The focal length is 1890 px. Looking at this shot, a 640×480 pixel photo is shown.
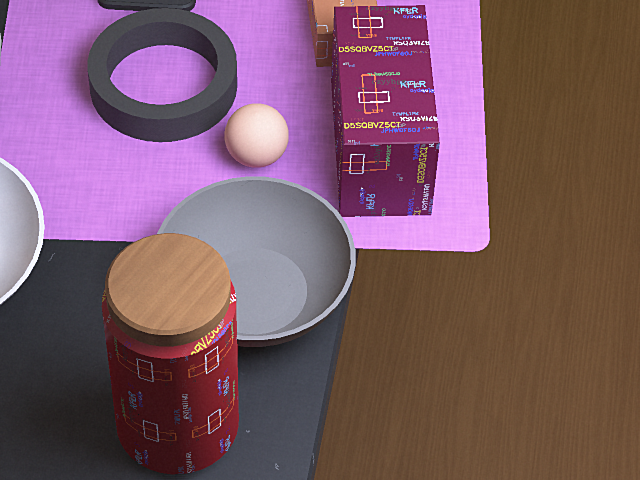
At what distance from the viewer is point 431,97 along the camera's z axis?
1205 mm

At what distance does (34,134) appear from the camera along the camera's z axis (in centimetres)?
127.8

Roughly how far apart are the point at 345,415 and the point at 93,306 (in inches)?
29.22

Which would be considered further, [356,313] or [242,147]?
[356,313]

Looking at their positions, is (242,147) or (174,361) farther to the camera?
(242,147)

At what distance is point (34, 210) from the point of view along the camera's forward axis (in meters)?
1.20

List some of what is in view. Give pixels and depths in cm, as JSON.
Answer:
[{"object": "box", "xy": [384, 111], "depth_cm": 119.7}]

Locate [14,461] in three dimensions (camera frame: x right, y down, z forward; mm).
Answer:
(-182, 132, 1126)

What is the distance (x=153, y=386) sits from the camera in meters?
1.04

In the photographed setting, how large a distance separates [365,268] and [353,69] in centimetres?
81.0

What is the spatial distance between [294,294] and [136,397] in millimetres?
174

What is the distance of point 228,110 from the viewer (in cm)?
129.3

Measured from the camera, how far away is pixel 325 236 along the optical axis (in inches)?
47.30

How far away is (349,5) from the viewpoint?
4.292 feet

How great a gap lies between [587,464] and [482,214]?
27.32 inches

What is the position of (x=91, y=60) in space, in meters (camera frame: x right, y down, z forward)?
(-0.156, -0.122, 1.287)

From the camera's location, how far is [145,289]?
1.02m

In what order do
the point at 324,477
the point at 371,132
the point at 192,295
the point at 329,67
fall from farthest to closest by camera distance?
the point at 324,477
the point at 329,67
the point at 371,132
the point at 192,295
